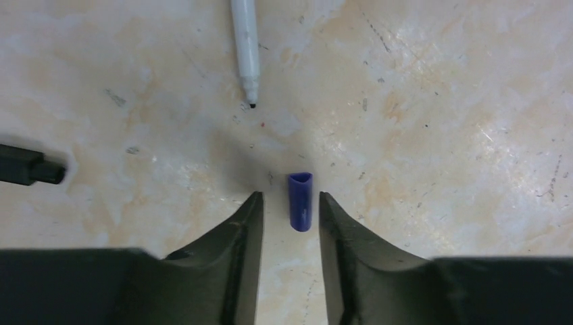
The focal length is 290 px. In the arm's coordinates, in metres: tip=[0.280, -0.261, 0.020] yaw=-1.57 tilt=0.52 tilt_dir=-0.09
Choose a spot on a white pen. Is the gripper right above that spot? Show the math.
White pen: pixel (251, 57)
Going straight down, the gripper lands at: (290, 197)
Error right in the image ≈ -0.017 m
Error up in the image ≈ 0.069 m
Image right, in the arm's axes = (cos(yaw), sin(yaw)) = (cos(-1.57), sin(-1.57)) = (0.001, -1.000)
Image up, in the arm's axes = (-sin(yaw), cos(yaw)) = (1.000, 0.001)
Move = error right * image right + error up * image up = -0.017 * (0.001, -1.000) + 0.069 * (1.000, 0.001) = (0.069, 0.017) m
New position = tip + move = (0.280, -0.261) + (0.069, 0.017) = (0.349, -0.244) m
Length of the move = sqrt(0.069^2 + 0.017^2) = 0.071 m
Lined up (within 0.02 m)? 0.071 >= 0.02, so no
